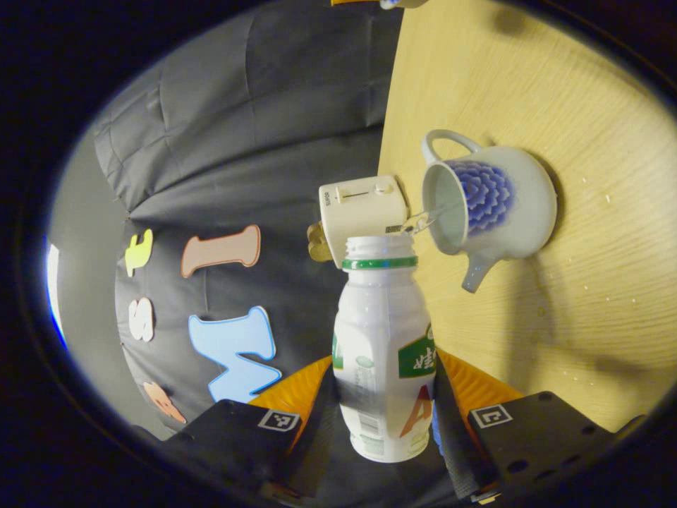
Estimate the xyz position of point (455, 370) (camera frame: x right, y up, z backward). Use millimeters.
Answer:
(59, -71, -95)

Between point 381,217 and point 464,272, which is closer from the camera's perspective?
point 464,272

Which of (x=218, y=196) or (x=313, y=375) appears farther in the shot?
(x=218, y=196)

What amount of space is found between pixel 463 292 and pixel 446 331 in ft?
0.391

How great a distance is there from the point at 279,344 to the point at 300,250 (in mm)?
308

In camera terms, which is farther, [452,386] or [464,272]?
[464,272]

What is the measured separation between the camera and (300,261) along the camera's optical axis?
649mm

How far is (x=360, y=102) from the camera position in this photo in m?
0.559

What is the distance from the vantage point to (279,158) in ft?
2.355

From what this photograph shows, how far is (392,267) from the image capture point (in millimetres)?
97

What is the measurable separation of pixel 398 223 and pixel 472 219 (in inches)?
11.76

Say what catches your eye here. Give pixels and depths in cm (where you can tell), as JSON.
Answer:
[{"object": "white water bottle", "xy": [380, 346]}, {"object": "open teapot", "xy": [492, 205], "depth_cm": 11.4}]

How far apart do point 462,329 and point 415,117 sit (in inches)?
15.47

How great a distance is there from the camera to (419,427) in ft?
0.298

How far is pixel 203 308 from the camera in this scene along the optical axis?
2.012ft

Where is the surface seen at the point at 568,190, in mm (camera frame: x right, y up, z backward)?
(151, 53, -87)

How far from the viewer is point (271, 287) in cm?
62.0

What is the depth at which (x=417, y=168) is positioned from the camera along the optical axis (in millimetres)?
343
